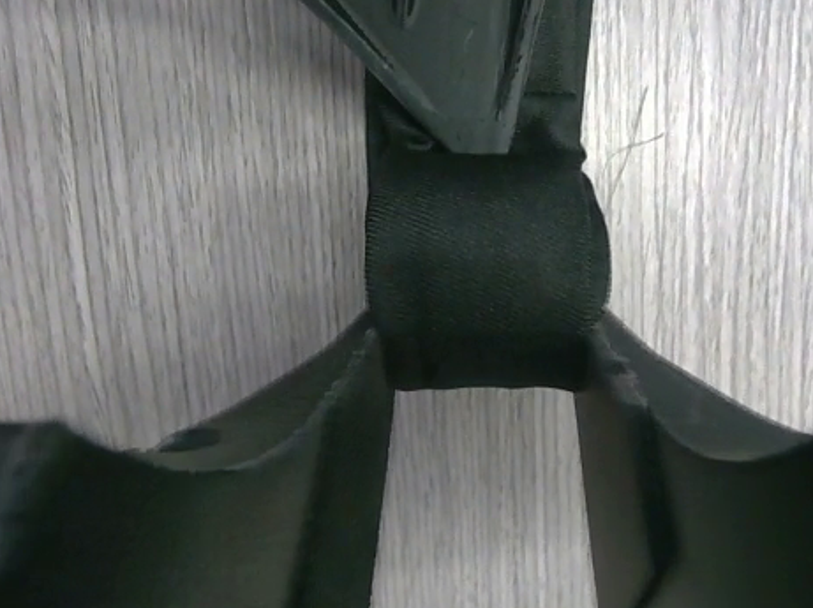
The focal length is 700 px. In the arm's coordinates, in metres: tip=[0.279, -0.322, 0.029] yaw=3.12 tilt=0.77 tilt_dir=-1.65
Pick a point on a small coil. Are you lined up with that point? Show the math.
Small coil: at (489, 266)
Where the gripper would land if lowered straight down: (492, 310)
Gap right in the picture ≈ -0.002 m
Gap up in the picture ≈ 0.014 m
Picture right, in the arm's axes = (cos(yaw), sin(yaw)) = (cos(3.12), sin(3.12)) = (-1.000, 0.022)
Picture up, in the arm's axes = (-sin(yaw), cos(yaw)) = (-0.022, -1.000)
Move = gap right × picture right + gap up × picture up = -0.002 × (-1.000, 0.022) + 0.014 × (-0.022, -1.000) = (0.002, -0.014) m
Goal = tip + move = (0.279, -0.322) + (0.002, -0.014) = (0.281, -0.336) m
Length of the move = √(0.002² + (-0.014)²) = 0.014 m
Lined up (within 0.02 m)? 0.014 < 0.02, so yes
